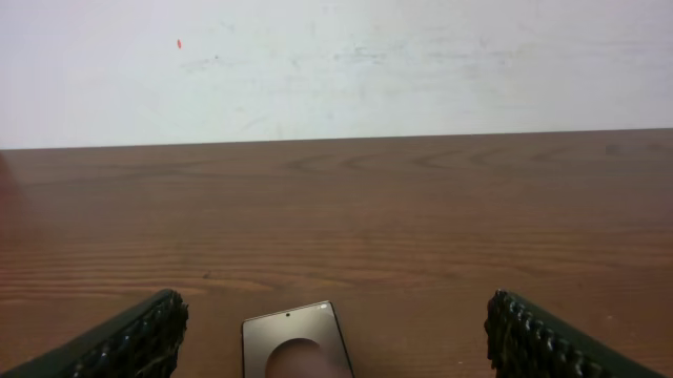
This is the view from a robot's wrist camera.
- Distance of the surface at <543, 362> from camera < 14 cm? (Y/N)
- Y
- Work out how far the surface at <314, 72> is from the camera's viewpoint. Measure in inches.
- Roughly 21.6 in
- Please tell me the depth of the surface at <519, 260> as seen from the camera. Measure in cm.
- Roughly 34.2 cm
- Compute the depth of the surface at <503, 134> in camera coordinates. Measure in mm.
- Roughly 626 mm
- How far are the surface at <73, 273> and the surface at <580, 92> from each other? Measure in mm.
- Roughly 793 mm
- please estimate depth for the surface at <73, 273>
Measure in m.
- Roughly 0.331 m
